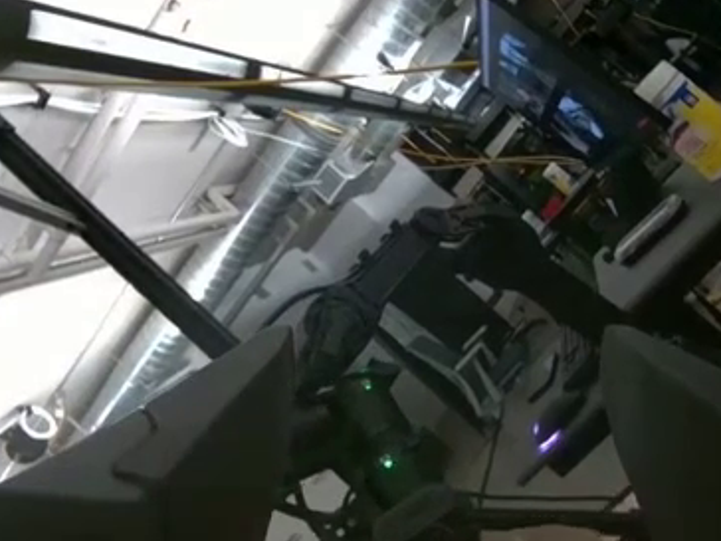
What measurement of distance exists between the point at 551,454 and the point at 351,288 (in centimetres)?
72.7

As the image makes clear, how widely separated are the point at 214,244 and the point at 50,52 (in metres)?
3.459

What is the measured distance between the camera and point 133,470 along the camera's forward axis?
6.1 centimetres

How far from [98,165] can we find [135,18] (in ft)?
2.446

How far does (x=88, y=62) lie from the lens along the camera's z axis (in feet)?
5.655

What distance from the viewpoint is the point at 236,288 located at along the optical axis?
5377 millimetres

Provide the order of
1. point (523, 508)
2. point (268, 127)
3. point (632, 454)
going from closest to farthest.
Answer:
point (632, 454), point (523, 508), point (268, 127)

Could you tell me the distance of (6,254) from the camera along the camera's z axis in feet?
10.998

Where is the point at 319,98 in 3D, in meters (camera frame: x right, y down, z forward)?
(-0.202, -0.879, 3.253)

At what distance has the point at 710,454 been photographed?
2.95 inches

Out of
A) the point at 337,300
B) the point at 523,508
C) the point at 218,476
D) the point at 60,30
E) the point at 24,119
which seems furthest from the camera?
the point at 24,119

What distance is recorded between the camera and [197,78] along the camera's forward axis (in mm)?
2166

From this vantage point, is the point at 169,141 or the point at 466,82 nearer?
the point at 169,141

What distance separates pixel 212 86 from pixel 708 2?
4.617 meters

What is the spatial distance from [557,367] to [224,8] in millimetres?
2775

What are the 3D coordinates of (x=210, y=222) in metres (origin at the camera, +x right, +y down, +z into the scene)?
(-1.090, -0.353, 4.766)

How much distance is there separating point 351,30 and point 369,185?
1246mm

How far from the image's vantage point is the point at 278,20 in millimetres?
3811

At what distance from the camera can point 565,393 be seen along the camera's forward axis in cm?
117.6

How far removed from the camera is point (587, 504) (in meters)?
0.817

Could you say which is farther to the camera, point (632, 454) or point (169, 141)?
point (169, 141)

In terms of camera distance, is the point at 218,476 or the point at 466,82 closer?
the point at 218,476

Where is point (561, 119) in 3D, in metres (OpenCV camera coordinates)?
(0.416, -0.311, 1.293)
